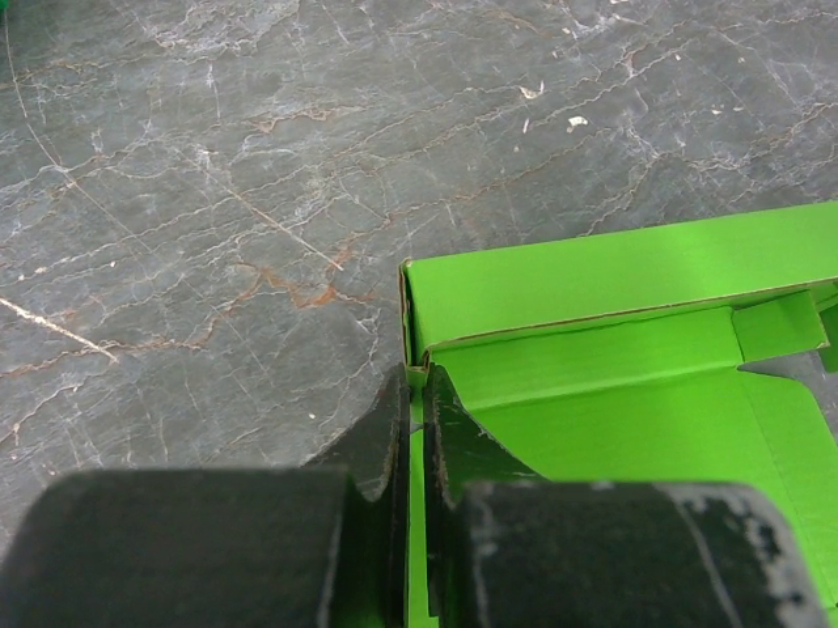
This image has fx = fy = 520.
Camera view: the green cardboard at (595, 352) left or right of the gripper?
right

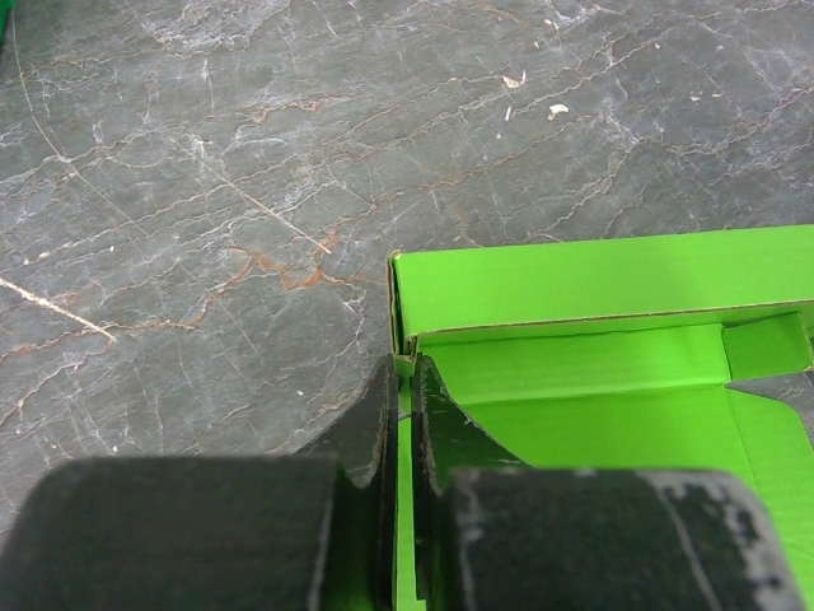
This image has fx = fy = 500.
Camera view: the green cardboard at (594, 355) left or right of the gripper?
right

